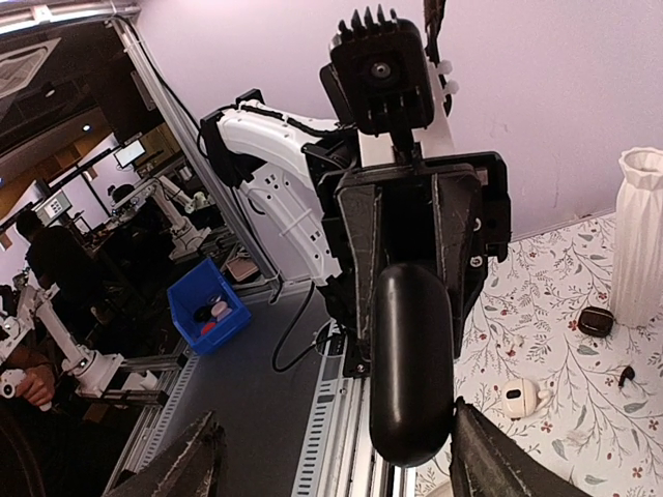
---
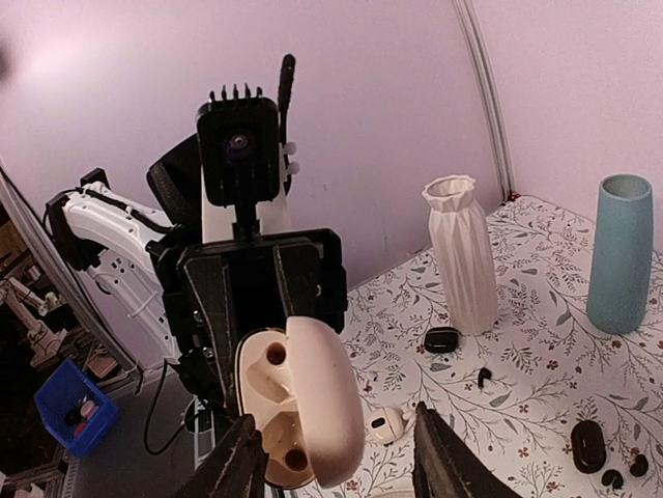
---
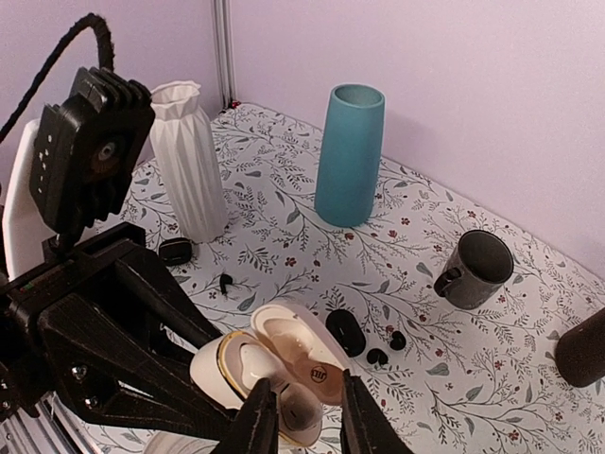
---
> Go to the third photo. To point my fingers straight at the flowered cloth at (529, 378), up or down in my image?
down
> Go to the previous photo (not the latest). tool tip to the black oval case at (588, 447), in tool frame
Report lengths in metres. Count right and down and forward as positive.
[+0.280, +0.229, +0.092]
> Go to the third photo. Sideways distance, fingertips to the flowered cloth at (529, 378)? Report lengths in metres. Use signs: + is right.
+0.327
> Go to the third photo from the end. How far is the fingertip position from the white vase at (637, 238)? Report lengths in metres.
0.407
